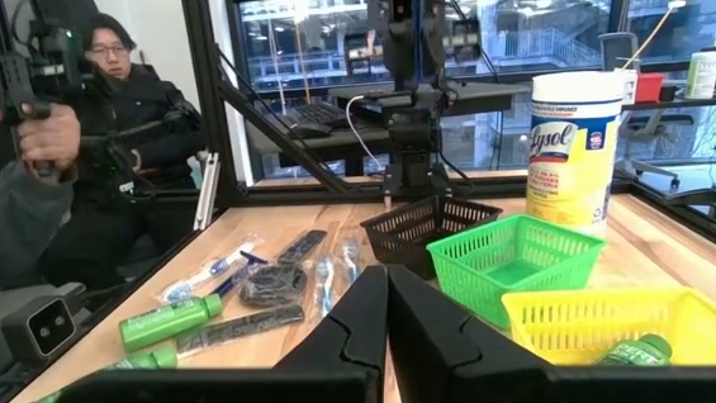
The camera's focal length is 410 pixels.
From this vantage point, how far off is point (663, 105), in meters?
Roughly 2.269 meters.
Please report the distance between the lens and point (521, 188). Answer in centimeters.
Roughly 78.7 centimeters.
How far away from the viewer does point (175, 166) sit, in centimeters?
Roughly 175.1 centimeters.
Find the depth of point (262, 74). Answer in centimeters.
Roughly 356.6 centimeters.
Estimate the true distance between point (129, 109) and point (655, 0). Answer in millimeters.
Roughly 3744 millimeters.
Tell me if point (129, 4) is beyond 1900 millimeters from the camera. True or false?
True.
